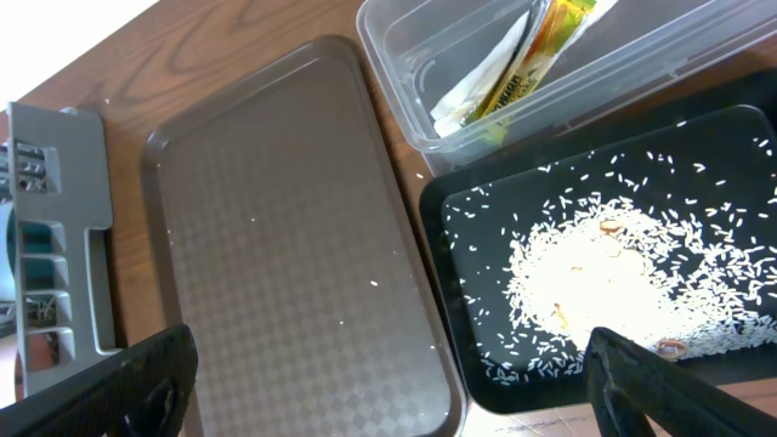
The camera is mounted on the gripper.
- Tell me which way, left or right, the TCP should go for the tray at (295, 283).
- It's left for the tray at (295, 283).
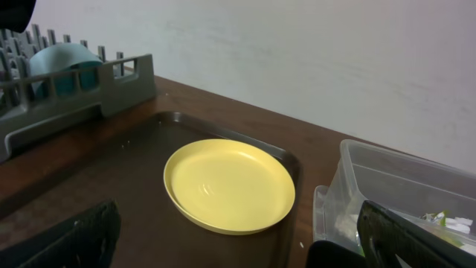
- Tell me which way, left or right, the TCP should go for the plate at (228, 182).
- It's left for the plate at (228, 182).
